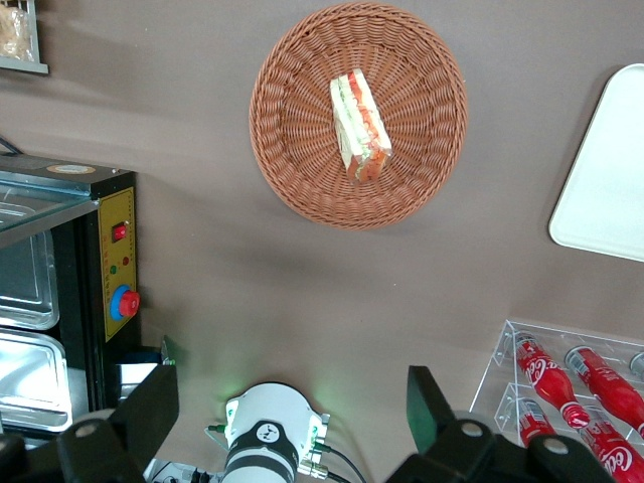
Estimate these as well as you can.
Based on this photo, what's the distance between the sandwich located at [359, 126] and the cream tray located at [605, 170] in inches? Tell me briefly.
Just about 15.2 inches.

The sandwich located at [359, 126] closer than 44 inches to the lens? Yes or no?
Yes.

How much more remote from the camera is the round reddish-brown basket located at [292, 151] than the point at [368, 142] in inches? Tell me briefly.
Something like 4.8 inches.

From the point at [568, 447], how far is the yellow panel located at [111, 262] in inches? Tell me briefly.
Estimated: 24.4 inches.

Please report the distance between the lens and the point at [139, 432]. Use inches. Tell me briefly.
Roughly 4.6 inches from the viewpoint.

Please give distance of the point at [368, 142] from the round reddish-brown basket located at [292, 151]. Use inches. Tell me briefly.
About 6.3 inches, straight-line.

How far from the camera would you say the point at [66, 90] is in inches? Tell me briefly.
Depth: 23.1 inches.

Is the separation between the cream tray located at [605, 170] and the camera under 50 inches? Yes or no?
Yes.

